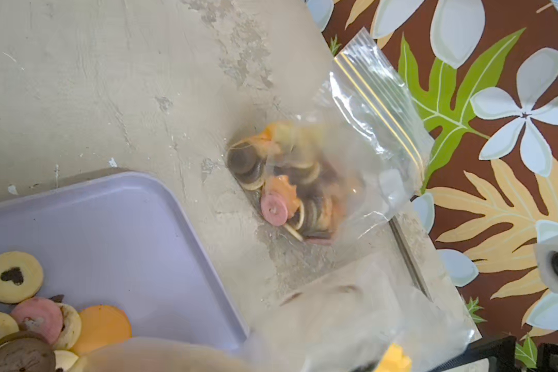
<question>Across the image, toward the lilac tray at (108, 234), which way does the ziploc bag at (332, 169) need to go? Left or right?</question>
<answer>left</answer>
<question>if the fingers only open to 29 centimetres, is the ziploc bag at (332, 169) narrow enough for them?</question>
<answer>Yes</answer>
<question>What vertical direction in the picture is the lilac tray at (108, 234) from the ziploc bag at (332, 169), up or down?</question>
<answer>down</answer>
